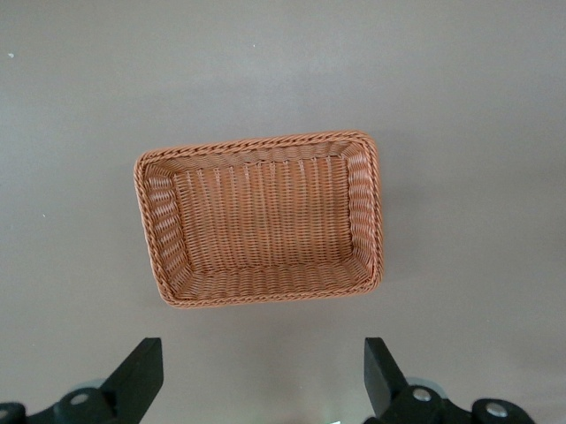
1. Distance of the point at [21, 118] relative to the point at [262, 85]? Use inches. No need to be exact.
Close to 15 in.
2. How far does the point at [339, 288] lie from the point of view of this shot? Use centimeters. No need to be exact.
The point at [339, 288] sits about 51 cm away.
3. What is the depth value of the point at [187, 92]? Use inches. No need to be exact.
The camera is 20 in from the point at [187, 92].
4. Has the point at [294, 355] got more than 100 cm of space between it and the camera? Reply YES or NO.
NO.
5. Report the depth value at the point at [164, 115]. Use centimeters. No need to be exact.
It's about 52 cm away.
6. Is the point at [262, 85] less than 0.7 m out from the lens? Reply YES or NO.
YES.
